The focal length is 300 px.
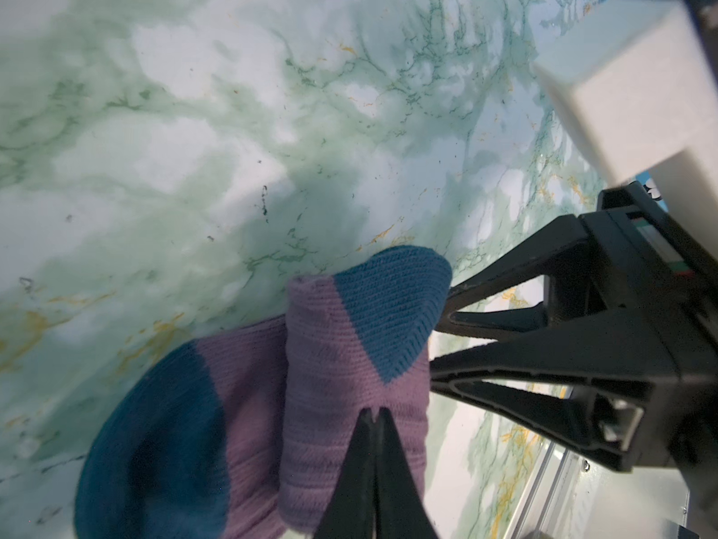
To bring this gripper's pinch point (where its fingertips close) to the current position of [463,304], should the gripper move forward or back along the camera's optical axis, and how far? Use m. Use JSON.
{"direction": "forward", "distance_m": 0.042}

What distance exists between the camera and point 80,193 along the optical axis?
9.9cm

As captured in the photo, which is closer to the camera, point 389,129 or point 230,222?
point 230,222

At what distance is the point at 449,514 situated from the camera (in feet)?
0.658

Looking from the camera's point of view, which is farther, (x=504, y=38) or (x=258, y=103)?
(x=504, y=38)

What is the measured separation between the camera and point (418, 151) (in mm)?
183

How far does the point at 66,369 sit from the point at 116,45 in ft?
0.328

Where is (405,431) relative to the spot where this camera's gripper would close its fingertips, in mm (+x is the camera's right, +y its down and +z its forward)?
(14, 10, 15)

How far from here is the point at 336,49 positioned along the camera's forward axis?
14.9 cm

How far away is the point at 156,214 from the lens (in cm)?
11.0

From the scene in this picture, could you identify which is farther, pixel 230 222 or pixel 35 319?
pixel 230 222

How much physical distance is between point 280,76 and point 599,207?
0.151m

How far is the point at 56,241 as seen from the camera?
97mm

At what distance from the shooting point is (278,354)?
126mm

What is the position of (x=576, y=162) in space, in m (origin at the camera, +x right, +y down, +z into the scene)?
(0.244, -0.112, 0.321)

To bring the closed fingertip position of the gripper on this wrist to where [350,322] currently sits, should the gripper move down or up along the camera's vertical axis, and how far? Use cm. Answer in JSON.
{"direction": "up", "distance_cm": 2.8}

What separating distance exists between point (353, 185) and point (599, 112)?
0.366 ft

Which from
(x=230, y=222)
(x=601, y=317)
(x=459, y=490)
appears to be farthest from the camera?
(x=459, y=490)

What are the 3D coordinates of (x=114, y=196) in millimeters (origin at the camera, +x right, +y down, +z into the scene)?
(-82, -23, 104)

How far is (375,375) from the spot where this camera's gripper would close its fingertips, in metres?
0.014

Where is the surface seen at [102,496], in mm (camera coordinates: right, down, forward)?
(-76, 62, 98)

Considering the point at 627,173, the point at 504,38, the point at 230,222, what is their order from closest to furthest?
the point at 627,173
the point at 230,222
the point at 504,38

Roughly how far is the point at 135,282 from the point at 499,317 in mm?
159

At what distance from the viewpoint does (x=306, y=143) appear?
14.1 cm

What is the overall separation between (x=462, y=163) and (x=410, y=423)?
163 millimetres

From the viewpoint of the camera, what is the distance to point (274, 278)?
13.5 centimetres

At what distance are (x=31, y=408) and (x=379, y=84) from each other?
0.613 ft
